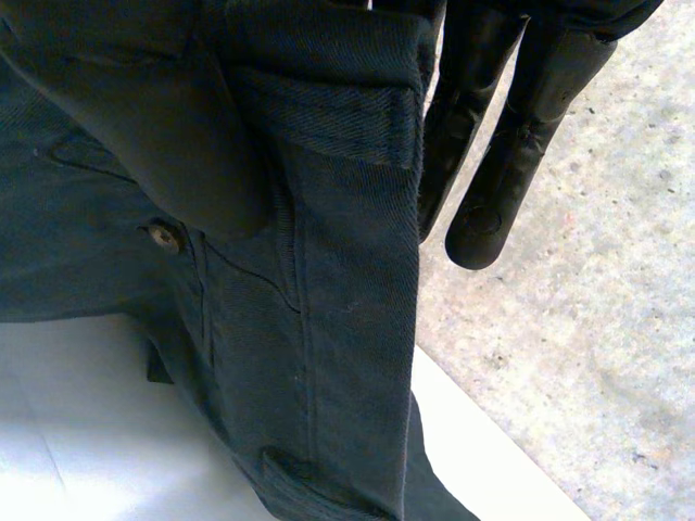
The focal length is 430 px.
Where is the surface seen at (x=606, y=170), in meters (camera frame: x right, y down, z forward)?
(0.357, -0.117, 0.576)

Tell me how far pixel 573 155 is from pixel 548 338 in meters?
0.259

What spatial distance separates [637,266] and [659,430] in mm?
207

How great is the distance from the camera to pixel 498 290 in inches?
25.14

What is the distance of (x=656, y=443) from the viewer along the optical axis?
0.533m

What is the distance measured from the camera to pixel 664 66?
550mm

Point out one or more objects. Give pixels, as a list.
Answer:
- button (166, 234)
- waistband (327, 121)

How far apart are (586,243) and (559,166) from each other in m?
0.116

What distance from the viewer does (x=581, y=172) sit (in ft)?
1.939

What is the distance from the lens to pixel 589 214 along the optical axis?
0.584 metres

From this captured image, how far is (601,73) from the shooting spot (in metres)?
0.585

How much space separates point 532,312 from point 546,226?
12.5 centimetres

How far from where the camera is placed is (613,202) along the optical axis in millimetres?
570

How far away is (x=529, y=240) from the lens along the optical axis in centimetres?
62.0

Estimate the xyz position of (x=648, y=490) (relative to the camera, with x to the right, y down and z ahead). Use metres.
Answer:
(0.385, 0.294, 0.535)

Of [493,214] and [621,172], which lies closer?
[493,214]

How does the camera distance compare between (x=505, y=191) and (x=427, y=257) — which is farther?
(x=427, y=257)

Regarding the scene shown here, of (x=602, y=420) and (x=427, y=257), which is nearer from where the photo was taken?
(x=602, y=420)
